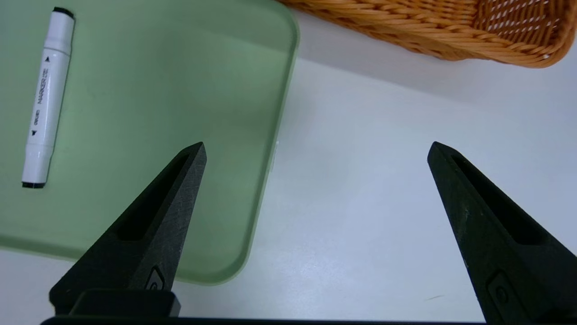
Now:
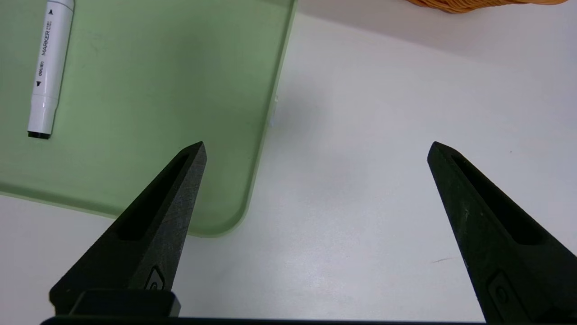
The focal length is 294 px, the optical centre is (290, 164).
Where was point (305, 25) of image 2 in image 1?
[305, 70]
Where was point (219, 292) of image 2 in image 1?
out of view
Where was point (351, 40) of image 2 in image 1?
[349, 85]
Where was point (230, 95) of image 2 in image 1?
[231, 141]
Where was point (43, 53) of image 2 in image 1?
[39, 101]
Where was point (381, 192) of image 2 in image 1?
[378, 234]
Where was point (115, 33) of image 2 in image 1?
[113, 78]
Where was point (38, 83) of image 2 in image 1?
[33, 132]
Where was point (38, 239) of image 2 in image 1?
[30, 292]
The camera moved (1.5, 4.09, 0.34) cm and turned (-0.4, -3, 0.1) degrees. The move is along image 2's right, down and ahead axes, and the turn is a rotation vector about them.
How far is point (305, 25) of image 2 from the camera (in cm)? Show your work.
Match in image 1: (305, 70)
Lens distortion: small
Without the rotation = (305, 70) rotated by (0.4, 3, -0.1) degrees = (320, 67)
Shift in y = 67 - 25 = 42 px
Pixels from centre = 67 - 164 = -97 px
Depth = (focal length * move down - pixels from centre * move ahead) / shift = (294 * 4.09 - (-97) * 0.34) / 42 = (1202.46 - (-32.98)) / 42 = 1235.44 / 42 = 29.4 cm
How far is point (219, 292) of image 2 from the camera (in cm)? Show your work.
Match in image 1: out of view, so can't triangulate
Estimated depth ≈ 26.8 cm
